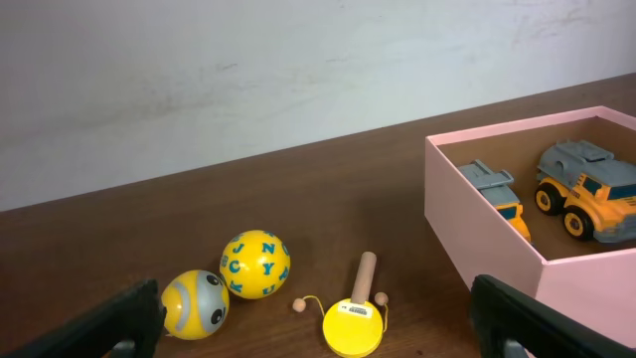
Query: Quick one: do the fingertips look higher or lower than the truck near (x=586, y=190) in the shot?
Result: Lower.
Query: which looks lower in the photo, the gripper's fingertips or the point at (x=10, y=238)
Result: The gripper's fingertips.
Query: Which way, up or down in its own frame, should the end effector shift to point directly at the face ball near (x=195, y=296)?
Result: Down.
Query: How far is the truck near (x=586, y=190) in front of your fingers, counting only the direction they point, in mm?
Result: Roughly 192 millimetres.
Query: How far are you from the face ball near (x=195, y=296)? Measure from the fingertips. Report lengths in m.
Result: Roughly 0.203 metres.
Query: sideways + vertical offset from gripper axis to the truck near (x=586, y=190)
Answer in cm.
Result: Right: 24.9 centimetres, then down: 6.7 centimetres.
